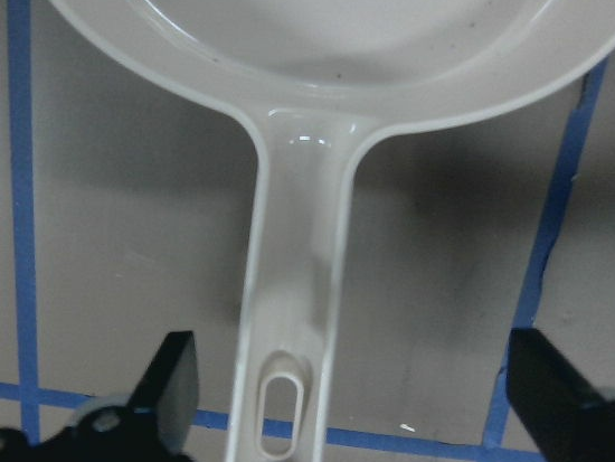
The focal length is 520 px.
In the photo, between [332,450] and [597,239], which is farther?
[332,450]

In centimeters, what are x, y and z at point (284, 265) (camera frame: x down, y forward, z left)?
(1.2, 18.5, 0.8)

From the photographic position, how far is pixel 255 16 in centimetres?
20.7

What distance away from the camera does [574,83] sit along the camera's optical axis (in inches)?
8.73

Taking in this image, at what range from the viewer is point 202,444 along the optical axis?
265 millimetres

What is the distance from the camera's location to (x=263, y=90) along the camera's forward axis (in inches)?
7.54

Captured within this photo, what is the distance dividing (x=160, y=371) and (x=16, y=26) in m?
0.175

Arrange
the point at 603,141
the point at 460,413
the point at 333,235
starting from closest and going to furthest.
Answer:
the point at 333,235 < the point at 603,141 < the point at 460,413

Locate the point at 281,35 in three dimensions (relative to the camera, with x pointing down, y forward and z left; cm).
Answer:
(-7.8, 20.9, 1.0)

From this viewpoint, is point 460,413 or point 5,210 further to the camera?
point 460,413

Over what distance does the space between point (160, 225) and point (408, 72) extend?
0.126 meters

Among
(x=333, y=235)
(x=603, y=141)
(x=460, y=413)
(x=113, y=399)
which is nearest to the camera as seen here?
(x=113, y=399)

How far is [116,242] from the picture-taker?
239mm

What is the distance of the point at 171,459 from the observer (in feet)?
0.310

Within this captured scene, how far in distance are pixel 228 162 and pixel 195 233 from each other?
0.118 feet

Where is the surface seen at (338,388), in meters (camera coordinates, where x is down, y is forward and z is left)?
(0.077, 0.257, -0.015)

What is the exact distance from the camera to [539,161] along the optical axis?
229mm

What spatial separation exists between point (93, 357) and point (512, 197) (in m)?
0.210

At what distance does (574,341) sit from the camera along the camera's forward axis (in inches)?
9.83

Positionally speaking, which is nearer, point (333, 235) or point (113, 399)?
point (113, 399)

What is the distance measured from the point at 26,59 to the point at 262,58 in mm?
100

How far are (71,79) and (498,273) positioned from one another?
0.207 m

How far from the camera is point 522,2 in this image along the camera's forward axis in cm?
20.0
